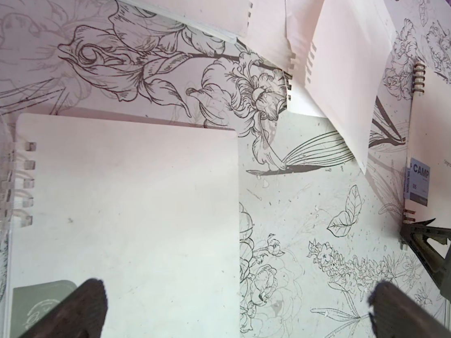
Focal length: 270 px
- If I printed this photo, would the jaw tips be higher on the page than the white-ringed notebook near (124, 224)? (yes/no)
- No.
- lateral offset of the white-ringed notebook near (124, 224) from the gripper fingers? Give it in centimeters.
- Left: 7.6 cm.
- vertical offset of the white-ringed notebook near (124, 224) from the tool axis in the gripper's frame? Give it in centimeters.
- Down: 3.9 cm.
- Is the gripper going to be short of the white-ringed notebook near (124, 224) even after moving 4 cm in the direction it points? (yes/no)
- Yes.
